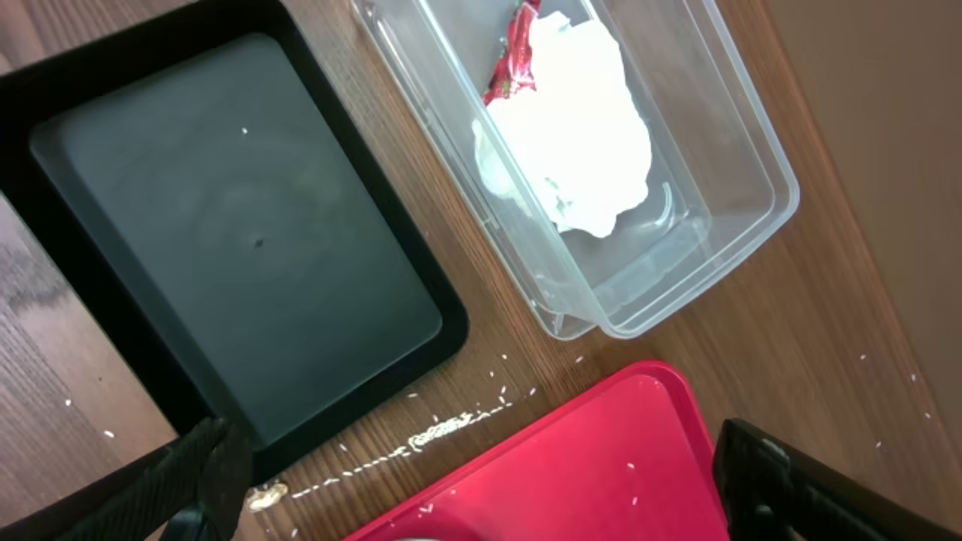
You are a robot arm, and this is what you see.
1. How far laterally do the gripper fingers have to travel to be aligned with the red wrapper near (513, 77)?
0.024 m right
2. From the camera's perspective on the wrist, up or down to point at the red tray near (598, 475)?
Down
3. How far left or right should I steer the arm to line up with the red tray near (598, 475)?
0.098 m right
4. Is the black tray near (196, 187) less than 0.22 m from where the fingers end? Answer yes or no.
No
